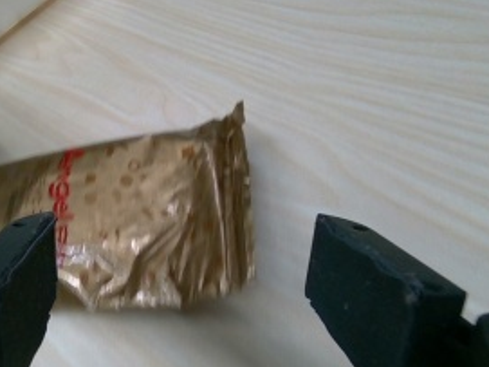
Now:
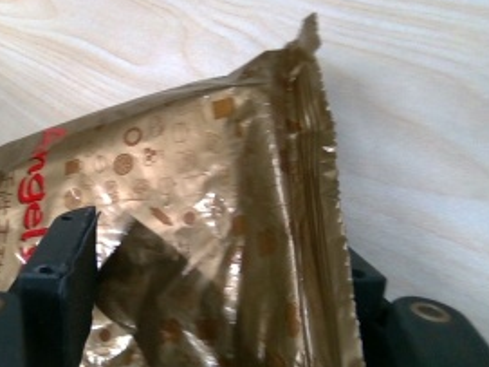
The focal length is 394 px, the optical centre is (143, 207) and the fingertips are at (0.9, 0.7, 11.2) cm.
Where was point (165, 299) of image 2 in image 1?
[147, 260]
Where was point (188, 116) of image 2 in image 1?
[167, 156]
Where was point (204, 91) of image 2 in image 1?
[177, 140]
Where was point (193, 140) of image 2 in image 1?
[169, 170]
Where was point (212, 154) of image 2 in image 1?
[179, 179]
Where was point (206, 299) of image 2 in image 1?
[171, 258]
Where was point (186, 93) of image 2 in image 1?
[167, 140]
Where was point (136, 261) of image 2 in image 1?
[130, 238]
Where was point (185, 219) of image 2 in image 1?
[161, 216]
